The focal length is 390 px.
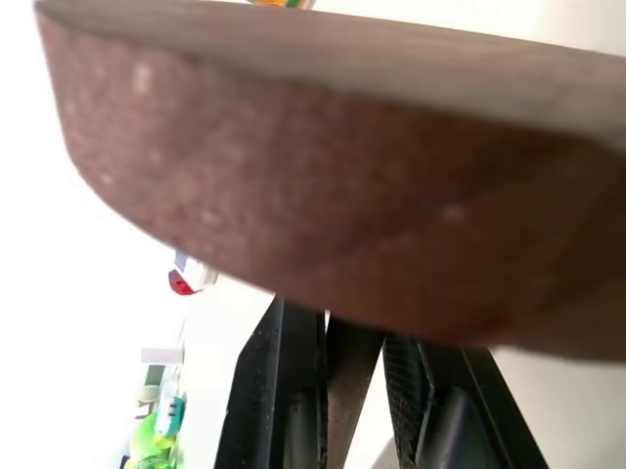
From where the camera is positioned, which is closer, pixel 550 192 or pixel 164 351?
pixel 550 192

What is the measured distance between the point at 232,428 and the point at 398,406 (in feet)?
0.112

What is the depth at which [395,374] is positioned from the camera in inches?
2.91

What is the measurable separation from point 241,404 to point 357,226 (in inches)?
1.36

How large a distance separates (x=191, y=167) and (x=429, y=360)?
4.8 centimetres

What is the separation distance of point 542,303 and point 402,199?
22mm

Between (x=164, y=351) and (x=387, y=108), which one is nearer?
(x=387, y=108)

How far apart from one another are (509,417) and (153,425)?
0.626 metres

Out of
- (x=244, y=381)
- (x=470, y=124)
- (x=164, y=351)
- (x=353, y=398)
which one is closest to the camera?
(x=470, y=124)

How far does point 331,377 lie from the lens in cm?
7.6

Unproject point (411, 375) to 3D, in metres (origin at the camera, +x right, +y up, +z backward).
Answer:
(0.018, -0.025, -0.067)

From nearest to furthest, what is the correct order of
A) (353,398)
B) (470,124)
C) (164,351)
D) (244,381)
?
1. (470,124)
2. (244,381)
3. (353,398)
4. (164,351)

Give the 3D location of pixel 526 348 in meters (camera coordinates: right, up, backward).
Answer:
(0.029, -0.015, -0.050)

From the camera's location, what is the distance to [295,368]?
0.061 meters

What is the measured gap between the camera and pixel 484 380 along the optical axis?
0.062 metres

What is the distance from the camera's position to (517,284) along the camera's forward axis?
0.145 feet

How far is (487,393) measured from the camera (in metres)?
0.060

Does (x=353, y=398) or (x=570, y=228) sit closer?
(x=570, y=228)

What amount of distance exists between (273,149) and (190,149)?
0.43 inches

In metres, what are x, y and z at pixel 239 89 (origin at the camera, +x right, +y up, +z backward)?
(-0.007, 0.015, -0.041)

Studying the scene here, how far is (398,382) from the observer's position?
0.073 metres

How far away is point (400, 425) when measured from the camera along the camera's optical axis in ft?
0.241

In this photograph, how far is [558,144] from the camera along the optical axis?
0.036 m
